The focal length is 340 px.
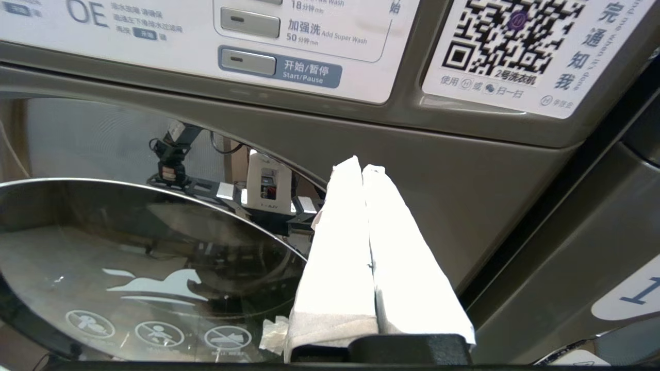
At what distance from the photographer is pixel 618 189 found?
0.251 meters

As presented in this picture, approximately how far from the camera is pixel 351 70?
0.179m

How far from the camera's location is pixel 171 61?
17.3 cm

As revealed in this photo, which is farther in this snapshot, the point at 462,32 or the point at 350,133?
the point at 350,133

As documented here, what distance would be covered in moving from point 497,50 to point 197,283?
1.124ft

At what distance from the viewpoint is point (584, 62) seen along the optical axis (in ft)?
0.605

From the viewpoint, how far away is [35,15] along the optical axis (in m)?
0.158

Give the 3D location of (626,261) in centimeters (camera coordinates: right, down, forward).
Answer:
(24.8, 5.9, 27.4)

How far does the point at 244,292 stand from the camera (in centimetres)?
37.1

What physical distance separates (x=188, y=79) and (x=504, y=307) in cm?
37.4

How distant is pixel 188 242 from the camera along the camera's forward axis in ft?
1.057

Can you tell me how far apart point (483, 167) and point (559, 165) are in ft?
0.204

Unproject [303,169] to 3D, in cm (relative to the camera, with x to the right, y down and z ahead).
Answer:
(-1.6, -1.5, 22.6)

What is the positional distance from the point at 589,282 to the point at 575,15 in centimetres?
24.3

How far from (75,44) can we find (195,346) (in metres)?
0.373

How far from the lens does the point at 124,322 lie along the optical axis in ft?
1.280

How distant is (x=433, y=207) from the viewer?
0.257m

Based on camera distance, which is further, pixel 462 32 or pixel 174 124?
pixel 174 124

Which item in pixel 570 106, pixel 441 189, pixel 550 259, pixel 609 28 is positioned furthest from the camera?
pixel 550 259

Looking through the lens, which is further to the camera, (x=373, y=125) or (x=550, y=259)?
(x=550, y=259)

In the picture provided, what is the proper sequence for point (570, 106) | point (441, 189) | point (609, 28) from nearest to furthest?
point (609, 28), point (570, 106), point (441, 189)

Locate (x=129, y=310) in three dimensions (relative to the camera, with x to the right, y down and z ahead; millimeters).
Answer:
(-226, 137, 379)

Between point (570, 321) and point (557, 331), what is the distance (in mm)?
21
